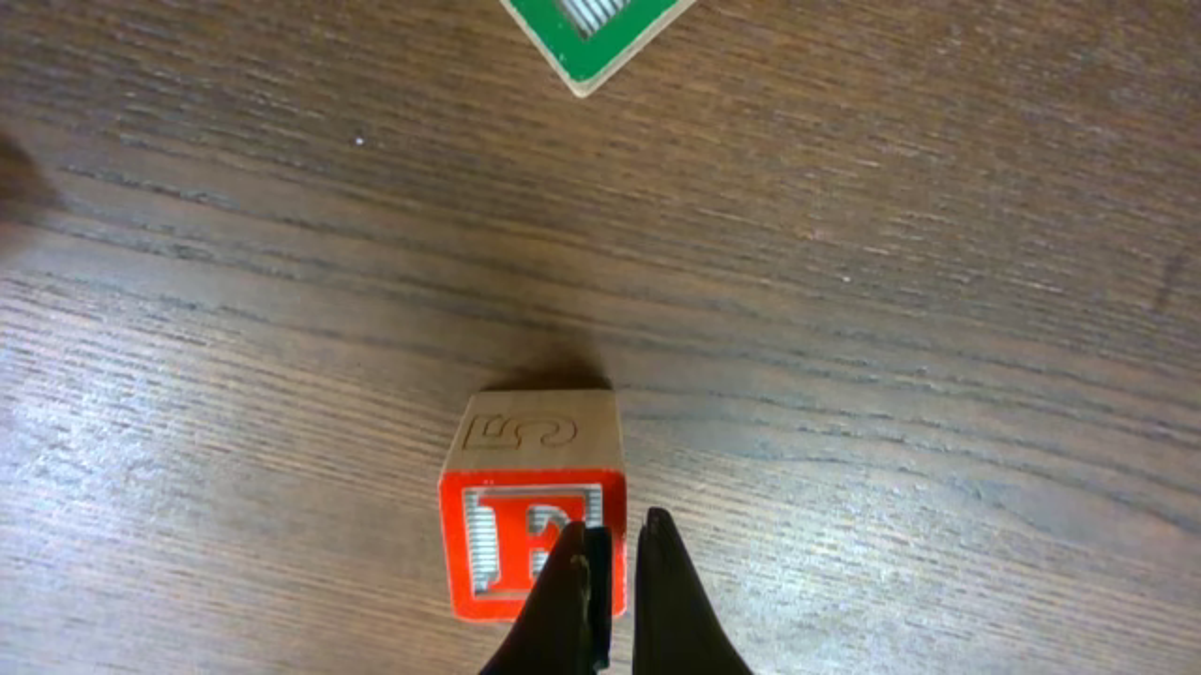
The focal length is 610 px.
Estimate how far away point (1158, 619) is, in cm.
14.8
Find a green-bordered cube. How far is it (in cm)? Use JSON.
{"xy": [590, 34], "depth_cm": 7.7}
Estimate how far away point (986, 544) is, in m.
0.140
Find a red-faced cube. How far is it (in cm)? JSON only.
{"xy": [535, 467], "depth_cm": 9.9}
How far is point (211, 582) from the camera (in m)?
0.140
